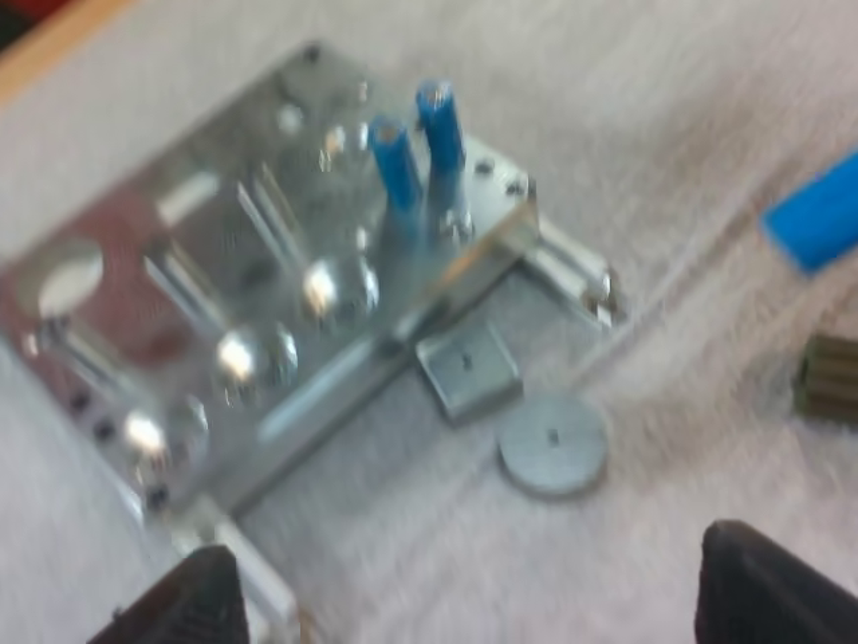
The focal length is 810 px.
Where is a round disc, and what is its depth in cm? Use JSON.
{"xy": [553, 439], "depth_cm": 37.4}
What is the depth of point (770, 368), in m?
0.404
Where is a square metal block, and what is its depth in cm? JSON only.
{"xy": [469, 365], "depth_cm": 39.7}
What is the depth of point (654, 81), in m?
0.505
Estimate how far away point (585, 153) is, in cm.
48.6
